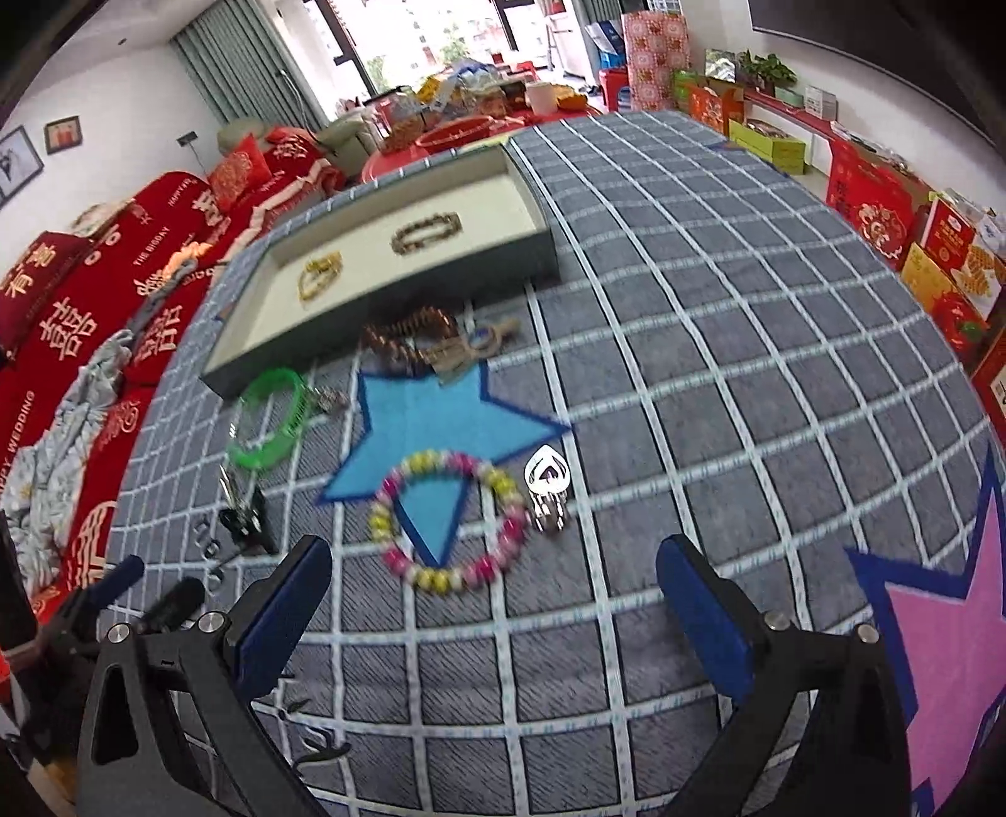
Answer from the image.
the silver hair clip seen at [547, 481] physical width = 17 mm
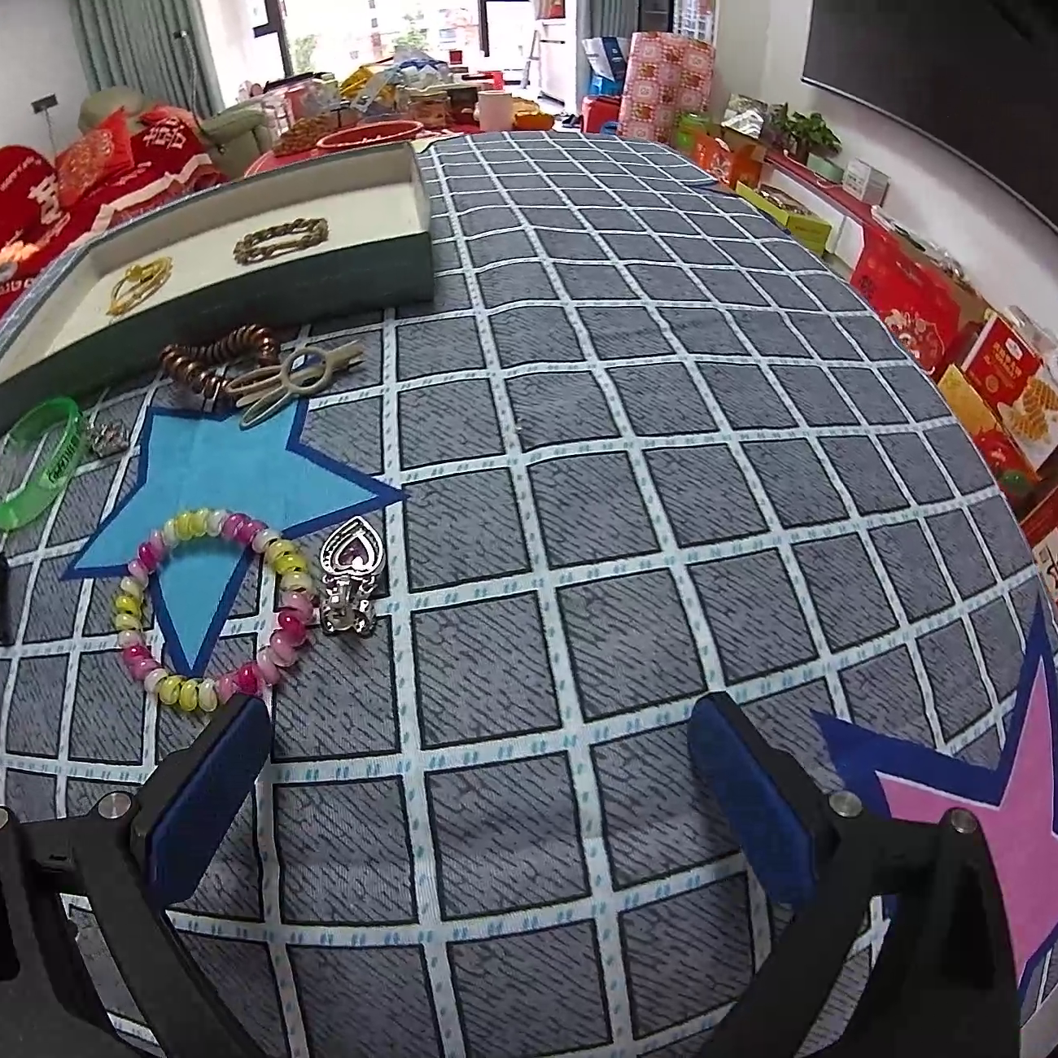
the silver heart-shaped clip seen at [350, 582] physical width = 17 mm
